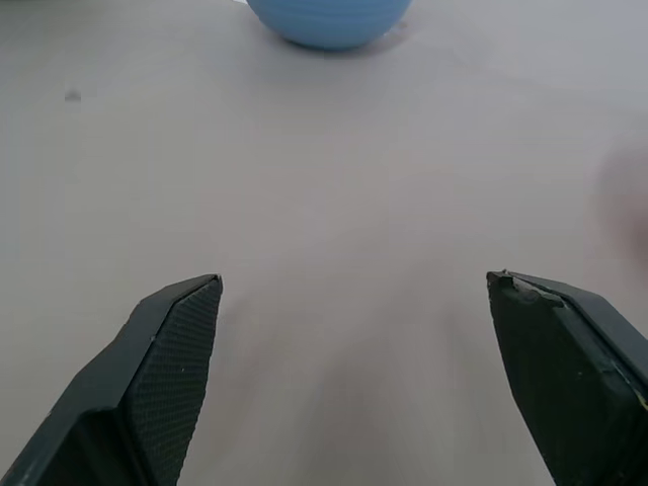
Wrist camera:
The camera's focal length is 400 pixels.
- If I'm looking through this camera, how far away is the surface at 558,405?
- approximately 2.8 inches
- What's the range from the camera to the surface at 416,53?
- approximately 10.2 inches
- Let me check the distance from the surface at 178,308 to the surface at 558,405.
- approximately 2.8 inches
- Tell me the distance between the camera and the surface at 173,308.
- approximately 2.9 inches
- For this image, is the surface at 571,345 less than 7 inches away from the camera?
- yep
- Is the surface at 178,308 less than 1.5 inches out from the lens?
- nope
